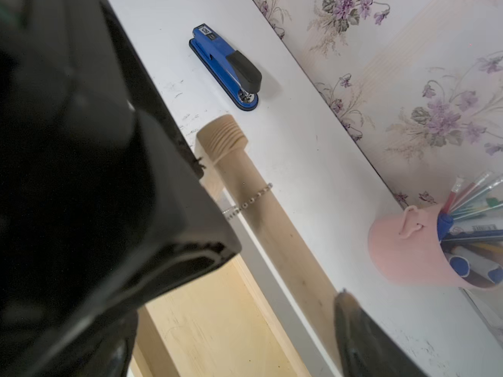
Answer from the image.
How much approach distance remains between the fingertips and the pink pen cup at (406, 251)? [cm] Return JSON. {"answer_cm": 18.1}
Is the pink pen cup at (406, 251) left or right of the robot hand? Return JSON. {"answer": "right"}
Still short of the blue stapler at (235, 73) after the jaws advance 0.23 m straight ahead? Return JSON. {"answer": true}
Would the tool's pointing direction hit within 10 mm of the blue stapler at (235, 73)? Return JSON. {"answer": false}
